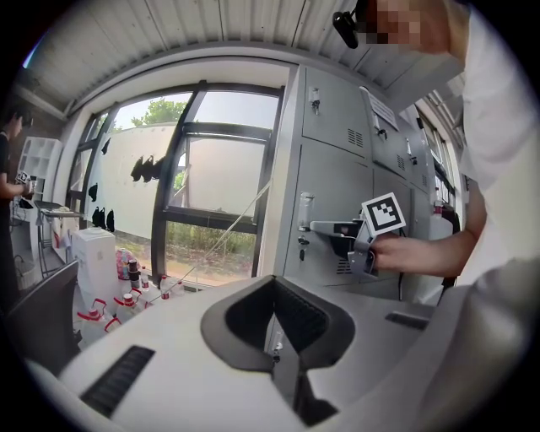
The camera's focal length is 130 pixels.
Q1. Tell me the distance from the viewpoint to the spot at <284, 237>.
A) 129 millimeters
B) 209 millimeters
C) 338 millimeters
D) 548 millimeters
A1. C) 338 millimeters

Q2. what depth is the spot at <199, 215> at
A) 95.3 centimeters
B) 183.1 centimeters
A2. A) 95.3 centimeters

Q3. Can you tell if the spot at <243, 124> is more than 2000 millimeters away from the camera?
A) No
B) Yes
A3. A) No

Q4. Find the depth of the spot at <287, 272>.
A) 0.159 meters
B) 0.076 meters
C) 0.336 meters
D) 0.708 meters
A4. C) 0.336 meters

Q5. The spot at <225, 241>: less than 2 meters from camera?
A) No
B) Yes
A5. B) Yes

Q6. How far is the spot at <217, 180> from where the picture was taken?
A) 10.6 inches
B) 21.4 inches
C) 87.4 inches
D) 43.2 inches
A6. D) 43.2 inches

